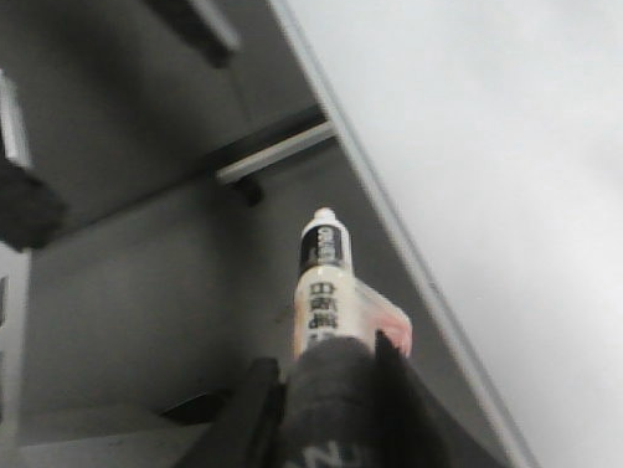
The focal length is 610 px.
I'm trying to tell which is farther from the camera, the surface at 150,184 or the surface at 353,139.
surface at 150,184
Distance of the surface at 595,404 from the lens in m? Just the number.
0.314
Say how far the surface at 353,139 is from the surface at 150,184. Report lengths in m. Just the number.
0.861
how far away is the surface at 454,453 from the surface at 236,229
Report lengths in m. Just the number.
1.187
Depth estimate for the surface at 148,339, please. Report lengths in m. Just the number.
1.172
How far into the scene is the surface at 454,453, counting from the camera in m? Just the number.
0.077
If I'm looking through this camera, how far away is the surface at 236,229 in m? Just the number.
1.250
What distance separates the surface at 148,339 from the surface at 124,160 in m? Just the number.
0.346
